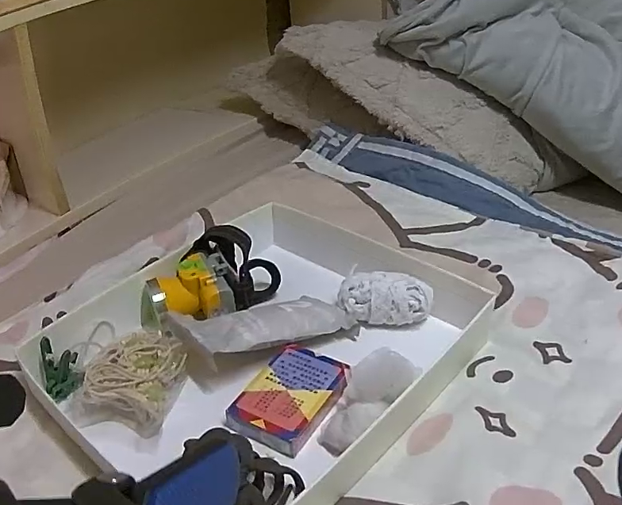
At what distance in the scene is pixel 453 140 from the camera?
27.83 inches

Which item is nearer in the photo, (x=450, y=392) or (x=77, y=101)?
(x=450, y=392)

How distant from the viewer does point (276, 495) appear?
0.361 metres

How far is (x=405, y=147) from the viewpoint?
726 mm

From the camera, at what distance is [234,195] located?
2.210ft

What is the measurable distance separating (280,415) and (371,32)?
1.938 feet

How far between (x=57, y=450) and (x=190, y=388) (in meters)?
0.121

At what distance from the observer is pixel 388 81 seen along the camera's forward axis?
74.6 cm

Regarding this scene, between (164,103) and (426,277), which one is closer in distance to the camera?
(426,277)

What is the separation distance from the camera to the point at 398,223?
2.134 ft

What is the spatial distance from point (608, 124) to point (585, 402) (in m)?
0.384

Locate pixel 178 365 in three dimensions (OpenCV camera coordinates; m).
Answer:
(-0.109, 0.087, 0.463)

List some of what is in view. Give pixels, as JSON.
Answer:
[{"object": "white tray", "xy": [461, 330]}]

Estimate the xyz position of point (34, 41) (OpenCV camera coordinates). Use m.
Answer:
(-0.457, -0.338, 0.839)

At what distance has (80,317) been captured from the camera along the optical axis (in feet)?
1.606

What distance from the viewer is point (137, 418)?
421mm

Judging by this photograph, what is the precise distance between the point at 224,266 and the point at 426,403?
0.694ft

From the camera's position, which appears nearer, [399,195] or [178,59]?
[399,195]
